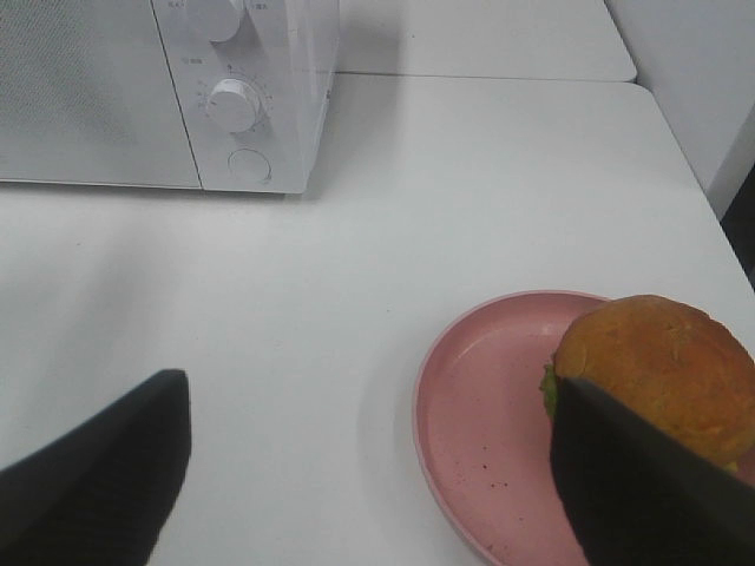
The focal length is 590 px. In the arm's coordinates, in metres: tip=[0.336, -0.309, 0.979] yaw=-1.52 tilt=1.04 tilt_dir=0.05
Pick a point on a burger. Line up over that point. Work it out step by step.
Burger: pixel (656, 361)
Spot straight below the gripper: below the picture
Error right in the picture ≈ 0.144 m
Error up in the picture ≈ 0.094 m
Picture right, in the arm's axes = (cos(yaw), sin(yaw)) = (cos(-1.52), sin(-1.52)) = (0.051, -0.999)
Picture up, in the arm's axes = (-sin(yaw), cos(yaw)) = (0.999, 0.051)
Move = error right × picture right + error up × picture up = 0.144 × (0.051, -0.999) + 0.094 × (0.999, 0.051) = (0.101, -0.139) m
Goal = tip + move = (0.336, -0.309) + (0.101, -0.139) = (0.437, -0.448) m
Length of the move = √(0.101² + (-0.139)²) = 0.172 m
Already lined up (within 0.02 m)? 0.172 ≥ 0.02, so no
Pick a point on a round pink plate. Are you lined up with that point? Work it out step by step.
Round pink plate: pixel (484, 407)
Spot straight below the gripper: below the picture
Error right in the picture ≈ 0.078 m
Error up in the picture ≈ 0.114 m
Picture right, in the arm's axes = (cos(yaw), sin(yaw)) = (cos(-1.52), sin(-1.52)) = (0.051, -0.999)
Picture up, in the arm's axes = (-sin(yaw), cos(yaw)) = (0.999, 0.051)
Move = error right × picture right + error up × picture up = 0.078 × (0.051, -0.999) + 0.114 × (0.999, 0.051) = (0.118, -0.072) m
Goal = tip + move = (0.336, -0.309) + (0.118, -0.072) = (0.454, -0.381) m
Length of the move = √(0.118² + (-0.072)²) = 0.138 m
Lined up (within 0.02 m)? 0.138 ≥ 0.02, so no
